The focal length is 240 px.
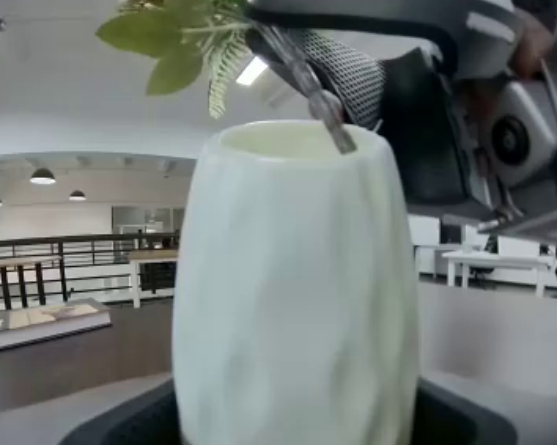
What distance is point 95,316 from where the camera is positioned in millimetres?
366

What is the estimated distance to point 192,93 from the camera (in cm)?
354.4

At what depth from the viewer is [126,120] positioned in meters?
3.012

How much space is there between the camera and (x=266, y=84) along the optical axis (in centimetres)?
378.9

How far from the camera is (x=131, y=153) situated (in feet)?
9.969

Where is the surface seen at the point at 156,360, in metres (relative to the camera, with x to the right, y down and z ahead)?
(-0.169, 0.184, 0.270)

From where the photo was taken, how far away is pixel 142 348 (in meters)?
0.302

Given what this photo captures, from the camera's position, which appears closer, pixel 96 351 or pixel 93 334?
pixel 96 351

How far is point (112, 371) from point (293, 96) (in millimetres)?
4484

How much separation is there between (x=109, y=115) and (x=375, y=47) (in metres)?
3.724

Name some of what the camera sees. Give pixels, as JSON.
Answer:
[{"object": "white ribbed vase", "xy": [293, 356]}]

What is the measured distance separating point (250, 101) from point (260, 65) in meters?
1.798

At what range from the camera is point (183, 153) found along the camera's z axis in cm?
344.0

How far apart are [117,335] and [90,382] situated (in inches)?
6.00

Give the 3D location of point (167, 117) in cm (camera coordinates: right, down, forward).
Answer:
(-165.6, -161.2, 332.6)

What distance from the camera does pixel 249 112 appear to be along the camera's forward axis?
4.063 metres
